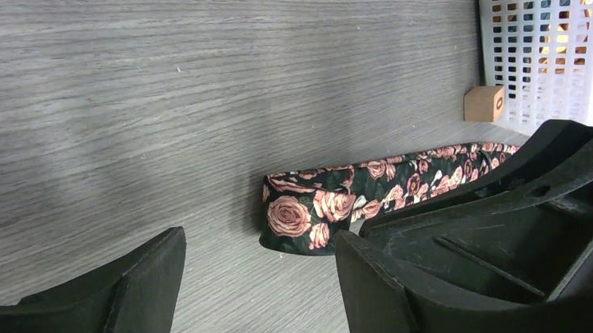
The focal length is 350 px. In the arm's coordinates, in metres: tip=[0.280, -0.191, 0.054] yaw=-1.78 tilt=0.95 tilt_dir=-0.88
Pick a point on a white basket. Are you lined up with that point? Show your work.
White basket: pixel (543, 60)
Spot straight below the gripper: (205, 216)
Gap right in the image ≈ 0.332 m
Gap up in the image ≈ 0.110 m
Image right, in the arm's axes = (cos(yaw), sin(yaw)) = (cos(-1.78), sin(-1.78)) = (-0.208, -0.978)
Image up, in the arm's axes = (-sin(yaw), cos(yaw)) = (0.978, -0.208)
Move = gap right * image right + gap up * image up = 0.332 * (-0.208, -0.978) + 0.110 * (0.978, -0.208) = (0.039, -0.348) m
New position = tip + move = (0.280, -0.191) + (0.039, -0.348) = (0.319, -0.539) m
Length of the move = sqrt(0.039^2 + (-0.348)^2) = 0.350 m
Lined up (within 0.02 m)? 0.350 >= 0.02, so no
